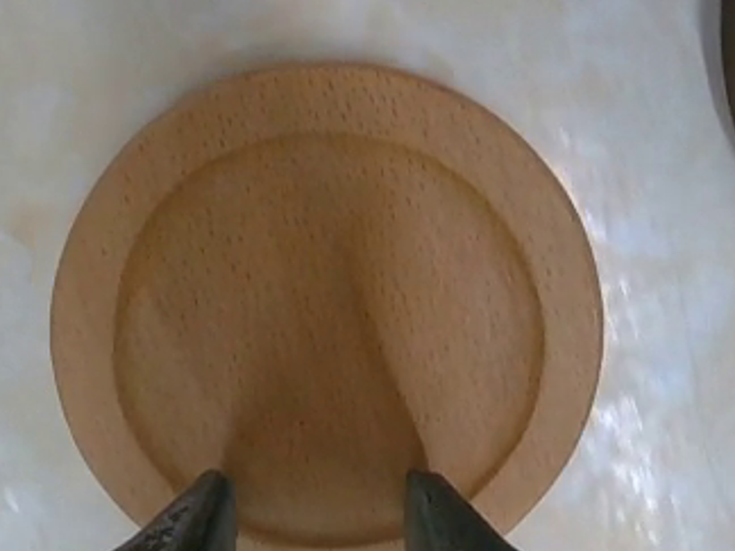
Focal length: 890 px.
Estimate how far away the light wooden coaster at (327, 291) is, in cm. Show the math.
Physical size ≈ 9.0 cm
Edge pixels: (96, 189), (564, 462)
Size in the image = √((564 − 96)² + (462 − 189)²) = 542 px
Depth = focal length × physical size ÷ size in the image = 890 × 9.0 ÷ 542 = 14.8 cm
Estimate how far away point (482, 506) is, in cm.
15.6
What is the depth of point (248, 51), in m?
0.137
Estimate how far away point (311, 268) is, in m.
0.142
